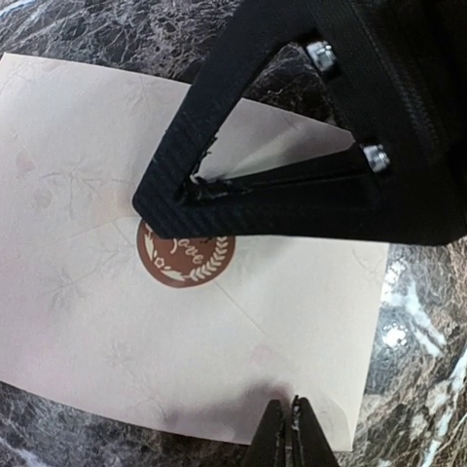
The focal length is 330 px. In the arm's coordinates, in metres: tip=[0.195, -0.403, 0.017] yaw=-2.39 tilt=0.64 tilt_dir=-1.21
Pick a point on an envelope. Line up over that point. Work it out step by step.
Envelope: pixel (116, 321)
Going straight down, the gripper lands at: (285, 407)
Gap right in the picture ≈ -0.052 m
Gap up in the picture ≈ 0.028 m
Picture right, in the arm's axes = (cos(yaw), sin(yaw)) = (cos(-2.39), sin(-2.39)) = (-0.731, -0.683)
Picture up, in the arm's axes = (-sin(yaw), cos(yaw)) = (0.683, -0.731)
Move = gap right × picture right + gap up × picture up = -0.052 × (-0.731, -0.683) + 0.028 × (0.683, -0.731) = (0.057, 0.015) m
Goal = tip + move = (0.195, -0.403) + (0.057, 0.015) = (0.252, -0.388) m
Length of the move = √(0.057² + 0.015²) = 0.059 m
Already lined up (within 0.02 m)? 0.059 ≥ 0.02, so no
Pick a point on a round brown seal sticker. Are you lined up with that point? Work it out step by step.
Round brown seal sticker: pixel (180, 263)
Going straight down, the gripper lands at: (285, 407)
Gap right in the picture ≈ -0.032 m
Gap up in the picture ≈ 0.046 m
Picture right, in the arm's axes = (cos(yaw), sin(yaw)) = (cos(-2.39), sin(-2.39)) = (-0.731, -0.683)
Picture up, in the arm's axes = (-sin(yaw), cos(yaw)) = (0.683, -0.731)
Move = gap right × picture right + gap up × picture up = -0.032 × (-0.731, -0.683) + 0.046 × (0.683, -0.731) = (0.055, -0.012) m
Goal = tip + move = (0.195, -0.403) + (0.055, -0.012) = (0.250, -0.415) m
Length of the move = √(0.055² + (-0.012)²) = 0.056 m
Lined up (within 0.02 m)? 0.056 ≥ 0.02, so no
